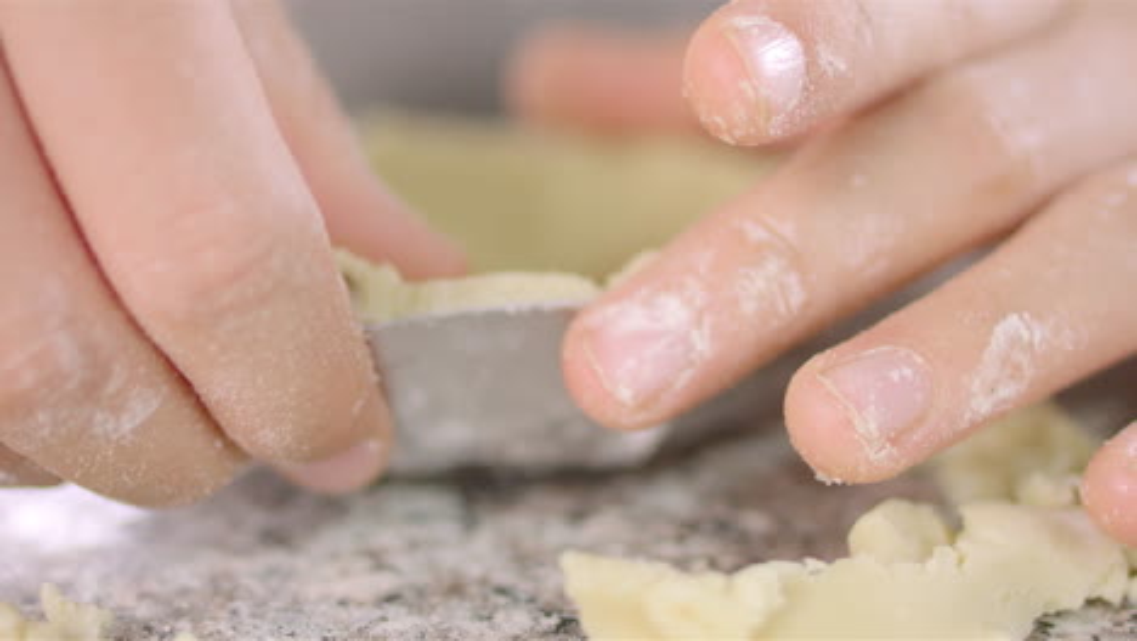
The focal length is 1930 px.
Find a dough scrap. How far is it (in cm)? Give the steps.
Pixel: (1019, 460)
Edge pixels: (934, 477), (1094, 445)
Size in pixels = √((1094 − 934)² + (477 − 445)²) = 163 px
Actual size ≈ 2.1 cm
Distance = focal length × actual size / size in pixels = 1930 × 2.1 / 163 = 24.9 cm
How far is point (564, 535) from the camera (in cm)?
24.0
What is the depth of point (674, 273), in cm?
22.8
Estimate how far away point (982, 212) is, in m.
0.240
